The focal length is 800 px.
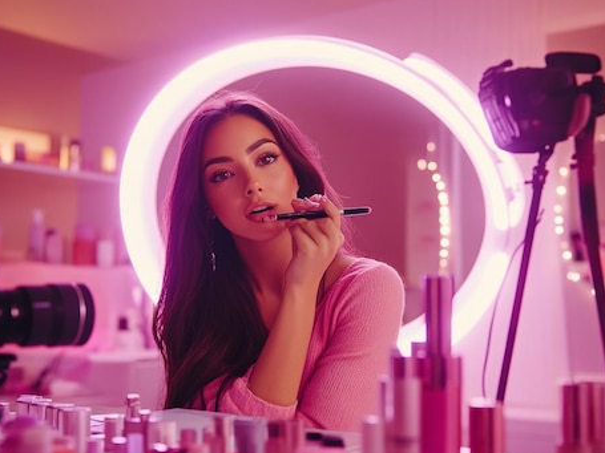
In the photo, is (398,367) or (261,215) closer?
(398,367)

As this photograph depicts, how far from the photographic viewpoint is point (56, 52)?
2.59 metres

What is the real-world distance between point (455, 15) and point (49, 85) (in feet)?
4.71

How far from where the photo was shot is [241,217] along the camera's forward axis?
44.5 inches

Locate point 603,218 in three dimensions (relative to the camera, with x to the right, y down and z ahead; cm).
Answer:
(80, -2, 215)

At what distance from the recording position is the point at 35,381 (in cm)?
221

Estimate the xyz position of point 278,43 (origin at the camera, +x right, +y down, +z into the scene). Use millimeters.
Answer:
(-36, -279, 1217)

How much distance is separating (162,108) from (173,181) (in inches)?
6.4

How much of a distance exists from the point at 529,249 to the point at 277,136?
1.25 ft

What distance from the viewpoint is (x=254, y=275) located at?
1143 mm

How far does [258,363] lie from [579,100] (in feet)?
1.71

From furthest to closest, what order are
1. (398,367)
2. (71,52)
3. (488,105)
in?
1. (71,52)
2. (488,105)
3. (398,367)

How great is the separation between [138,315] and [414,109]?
3.91 feet

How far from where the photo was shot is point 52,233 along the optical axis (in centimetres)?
240

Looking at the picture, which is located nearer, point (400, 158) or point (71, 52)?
point (400, 158)

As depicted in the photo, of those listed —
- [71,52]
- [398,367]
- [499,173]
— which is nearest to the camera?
[398,367]

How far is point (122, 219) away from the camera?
1317 mm

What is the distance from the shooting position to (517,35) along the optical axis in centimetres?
186

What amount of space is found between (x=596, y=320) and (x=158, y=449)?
1.72 m

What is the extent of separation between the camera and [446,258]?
194 cm

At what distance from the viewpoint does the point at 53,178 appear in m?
2.50

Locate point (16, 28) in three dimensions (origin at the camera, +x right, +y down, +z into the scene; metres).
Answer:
(-0.86, -0.60, 2.39)

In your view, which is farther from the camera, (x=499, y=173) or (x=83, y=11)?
(x=83, y=11)
